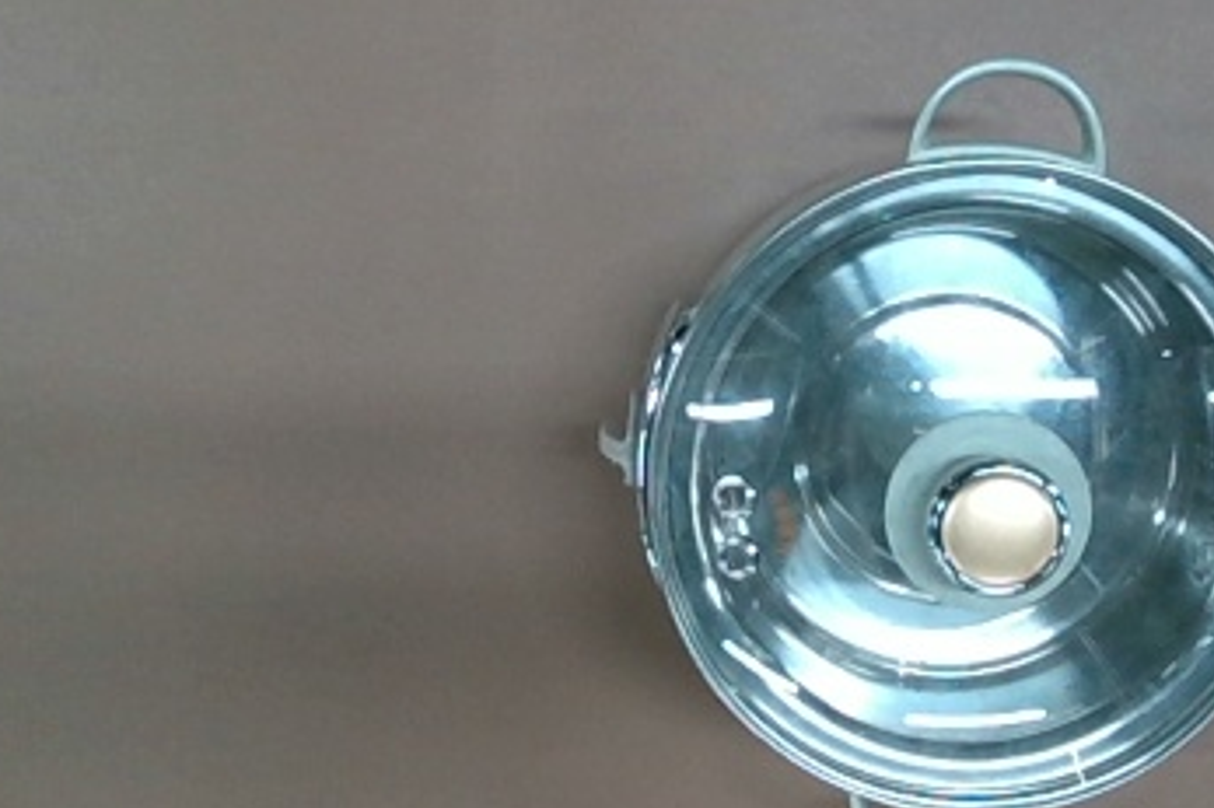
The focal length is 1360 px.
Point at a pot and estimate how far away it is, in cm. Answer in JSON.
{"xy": [963, 456], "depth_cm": 44.9}
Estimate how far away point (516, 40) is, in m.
0.596
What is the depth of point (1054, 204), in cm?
48.5
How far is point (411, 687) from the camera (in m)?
0.632
